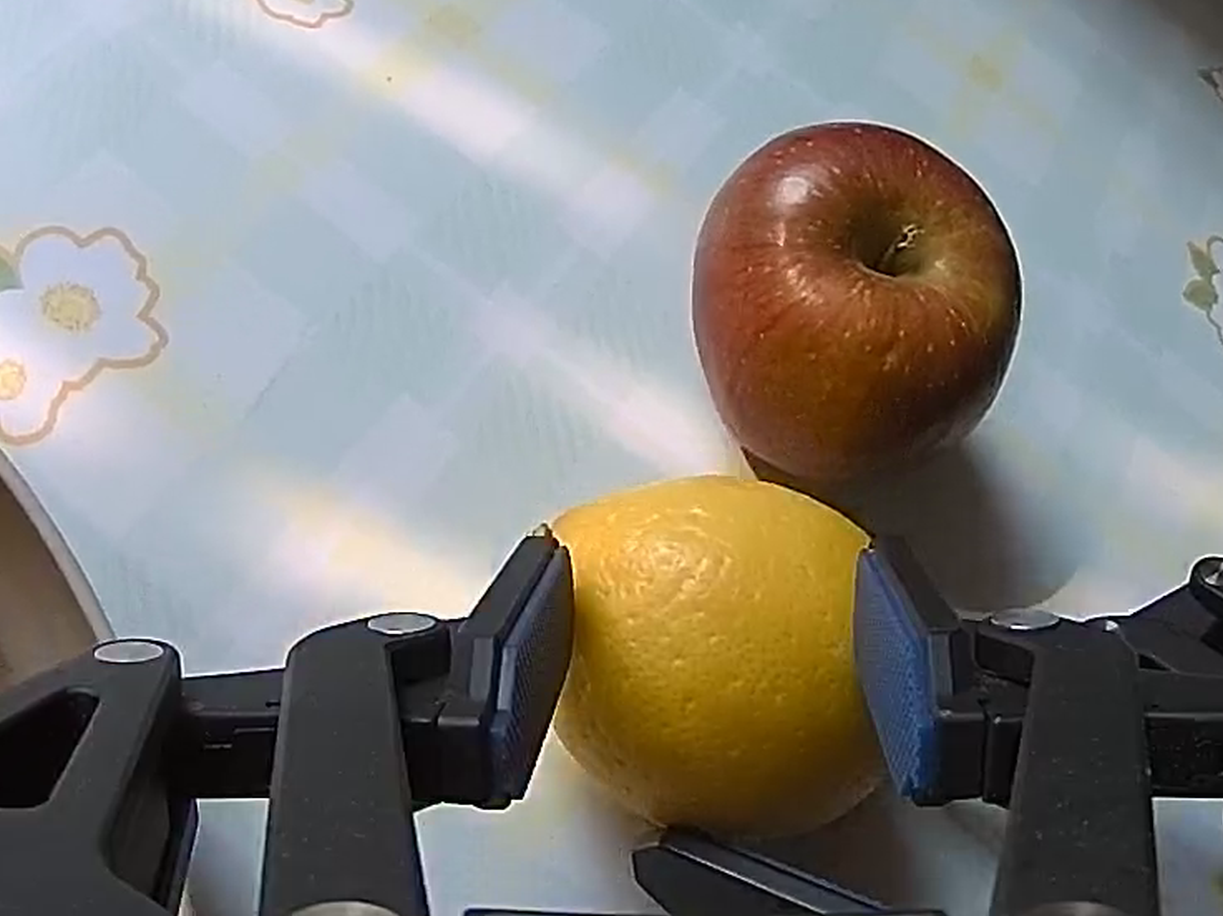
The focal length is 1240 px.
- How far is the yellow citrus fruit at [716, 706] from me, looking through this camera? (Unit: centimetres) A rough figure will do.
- That's 14 centimetres.
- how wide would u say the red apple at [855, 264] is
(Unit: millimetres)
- Just about 58 millimetres.
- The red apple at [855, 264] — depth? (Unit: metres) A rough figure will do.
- 0.21 metres, roughly.
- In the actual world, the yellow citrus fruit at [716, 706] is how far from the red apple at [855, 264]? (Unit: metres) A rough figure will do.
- About 0.09 metres.
